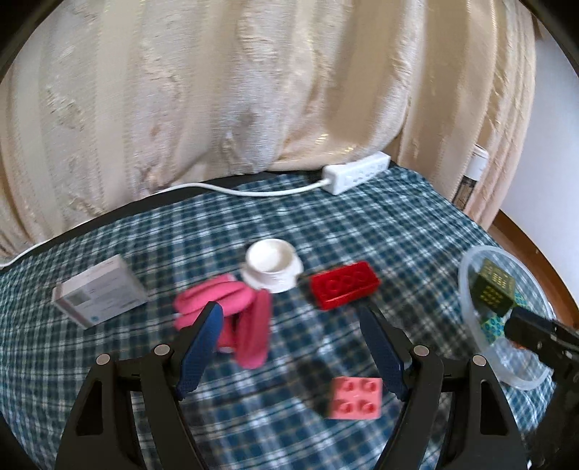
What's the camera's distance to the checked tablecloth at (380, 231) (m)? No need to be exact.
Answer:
0.30 meters
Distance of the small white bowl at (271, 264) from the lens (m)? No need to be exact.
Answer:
0.23 meters
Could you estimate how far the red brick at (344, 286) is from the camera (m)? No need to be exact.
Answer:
0.21 meters
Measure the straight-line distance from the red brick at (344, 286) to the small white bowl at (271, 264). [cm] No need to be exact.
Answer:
8 centimeters
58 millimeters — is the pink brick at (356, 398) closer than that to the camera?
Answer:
no
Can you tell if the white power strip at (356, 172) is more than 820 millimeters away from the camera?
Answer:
no
